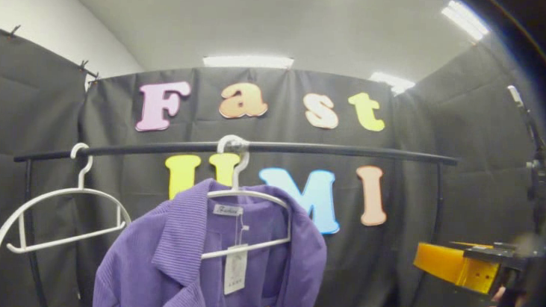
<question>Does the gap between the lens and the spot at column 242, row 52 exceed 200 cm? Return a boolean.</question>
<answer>True</answer>
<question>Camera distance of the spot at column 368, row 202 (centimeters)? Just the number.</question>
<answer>111.9</answer>
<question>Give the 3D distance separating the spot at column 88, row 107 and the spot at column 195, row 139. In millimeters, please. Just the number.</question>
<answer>699</answer>
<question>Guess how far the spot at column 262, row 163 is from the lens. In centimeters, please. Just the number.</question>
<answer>108.1</answer>
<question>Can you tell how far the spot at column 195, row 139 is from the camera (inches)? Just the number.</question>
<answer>43.4</answer>
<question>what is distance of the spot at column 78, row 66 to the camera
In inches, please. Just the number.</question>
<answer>42.2</answer>
